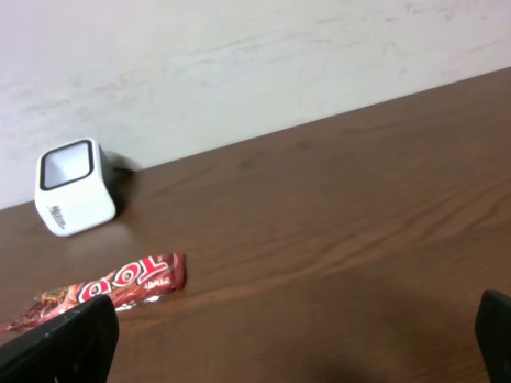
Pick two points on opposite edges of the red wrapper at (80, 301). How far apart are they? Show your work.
Physical size ≈ 18.9 cm
Opposite edges: (6, 327), (184, 267)
Apparent size = √((184 - 6)² + (327 - 267)²) = 188 px
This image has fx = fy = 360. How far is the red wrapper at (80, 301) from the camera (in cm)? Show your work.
Depth = focal length · physical size / apparent size = 360 · 18.9 / 188 = 36.2 cm
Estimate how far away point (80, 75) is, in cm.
51.3
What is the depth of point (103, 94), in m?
0.532
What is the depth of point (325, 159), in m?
0.490
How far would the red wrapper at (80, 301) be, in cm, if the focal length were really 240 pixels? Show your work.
Depth = focal length · physical size / apparent size = 240 · 18.9 / 188 = 24.1 cm
